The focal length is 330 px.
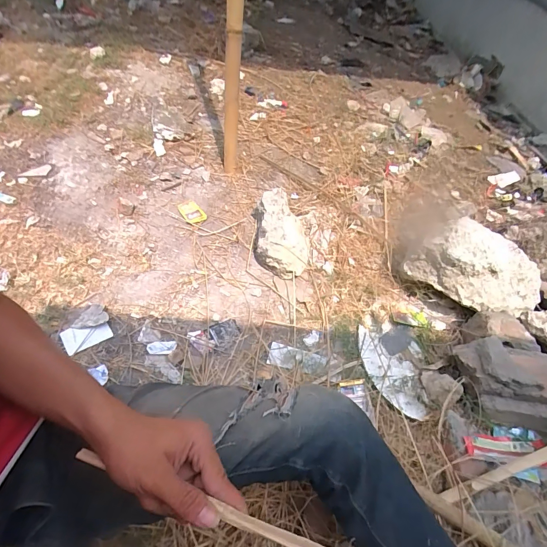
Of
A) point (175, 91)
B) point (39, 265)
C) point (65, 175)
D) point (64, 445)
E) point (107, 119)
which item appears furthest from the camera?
point (175, 91)

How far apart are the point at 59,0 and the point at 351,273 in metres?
2.047

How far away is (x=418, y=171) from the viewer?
1369 millimetres

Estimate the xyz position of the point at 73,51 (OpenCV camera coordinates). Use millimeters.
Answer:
(-870, -967, 1450)

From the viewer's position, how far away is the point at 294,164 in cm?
135.3

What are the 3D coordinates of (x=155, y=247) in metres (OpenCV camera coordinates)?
(-0.364, -0.081, 1.028)

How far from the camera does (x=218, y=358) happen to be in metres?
0.845

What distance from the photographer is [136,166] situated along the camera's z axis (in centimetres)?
118.5

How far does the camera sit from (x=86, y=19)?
1640 millimetres

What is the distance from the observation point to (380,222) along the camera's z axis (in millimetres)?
1186

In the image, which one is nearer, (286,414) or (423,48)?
(286,414)

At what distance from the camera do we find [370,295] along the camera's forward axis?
100.3cm

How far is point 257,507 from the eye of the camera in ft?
2.091

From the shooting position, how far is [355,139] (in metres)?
1.455

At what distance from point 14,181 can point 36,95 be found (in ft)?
1.539

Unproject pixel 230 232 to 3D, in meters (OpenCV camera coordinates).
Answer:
(-0.142, -0.135, 1.099)

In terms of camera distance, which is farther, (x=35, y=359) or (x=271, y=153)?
(x=271, y=153)

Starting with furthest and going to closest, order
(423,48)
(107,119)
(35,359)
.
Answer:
(423,48)
(107,119)
(35,359)

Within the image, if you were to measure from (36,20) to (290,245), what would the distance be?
1.653 meters

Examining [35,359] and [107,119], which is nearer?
[35,359]

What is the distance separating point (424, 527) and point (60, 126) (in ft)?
4.929

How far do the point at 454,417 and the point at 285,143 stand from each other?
1158 mm

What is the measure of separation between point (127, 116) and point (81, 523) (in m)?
1.390
